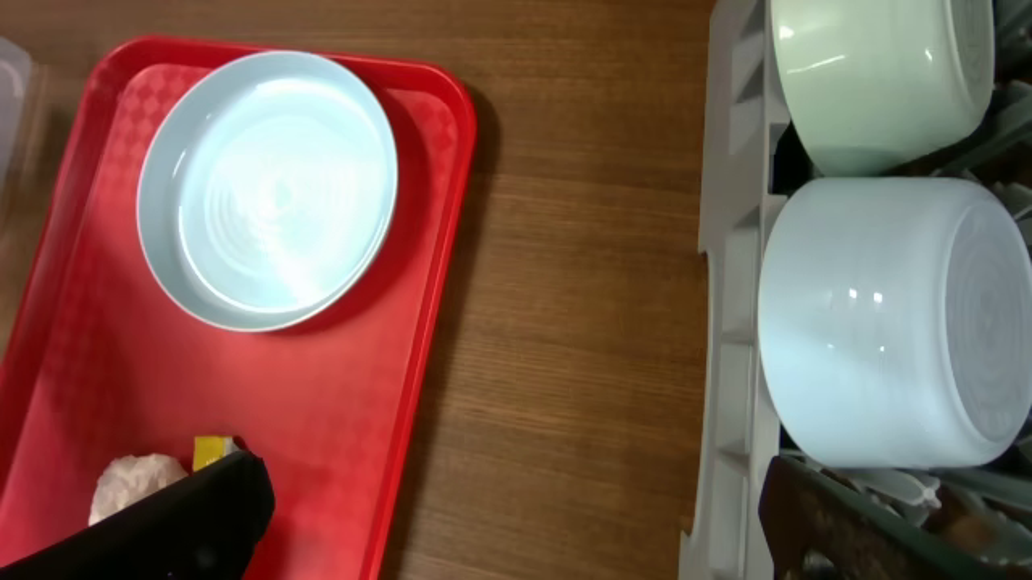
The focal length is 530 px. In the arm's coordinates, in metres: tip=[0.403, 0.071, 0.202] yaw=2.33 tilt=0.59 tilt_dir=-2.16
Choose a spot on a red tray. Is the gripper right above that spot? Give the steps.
Red tray: at (126, 379)
Spot straight below the gripper: (565, 402)
Offset right in the image ≈ -0.299 m
Offset up in the image ≈ 0.010 m
Image right, in the arm's axes = (cos(yaw), sin(yaw)) = (cos(2.33), sin(2.33)) = (-0.688, 0.725)
Image up, in the arm's axes = (-sin(yaw), cos(yaw)) = (-0.725, -0.688)
Move = offset right * image right + offset up * image up = -0.299 * (-0.688, 0.725) + 0.010 * (-0.725, -0.688) = (0.198, -0.224) m
Target = tip + move = (0.403, 0.071) + (0.198, -0.224) = (0.601, -0.153) m
Distance to move = sqrt(0.198^2 + (-0.224)^2) = 0.299 m
Lined up (within 0.02 m)? 0.299 >= 0.02, so no
